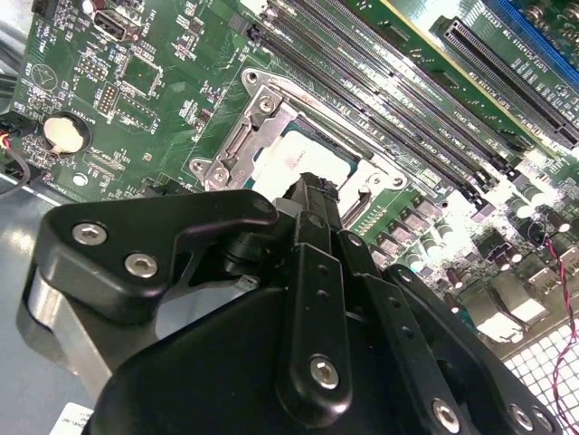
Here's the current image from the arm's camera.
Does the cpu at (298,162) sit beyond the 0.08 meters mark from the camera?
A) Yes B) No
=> A) Yes
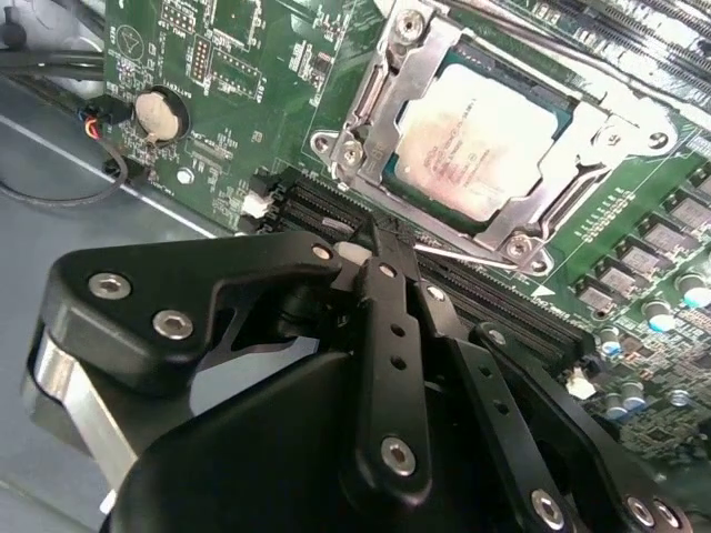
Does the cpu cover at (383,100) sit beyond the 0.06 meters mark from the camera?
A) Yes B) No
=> A) Yes
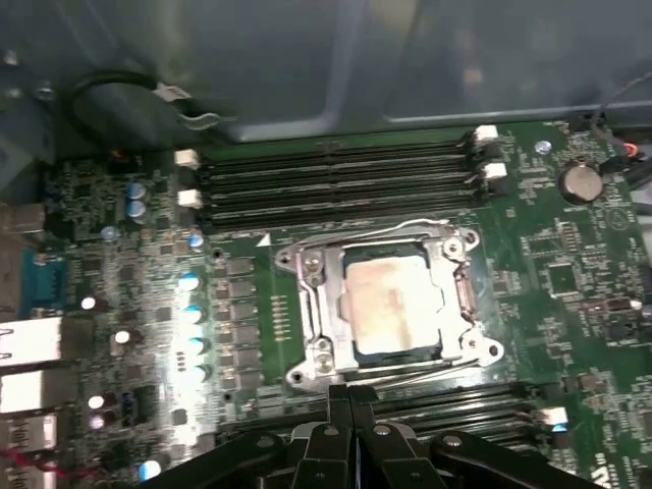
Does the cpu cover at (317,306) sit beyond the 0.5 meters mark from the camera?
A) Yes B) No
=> B) No
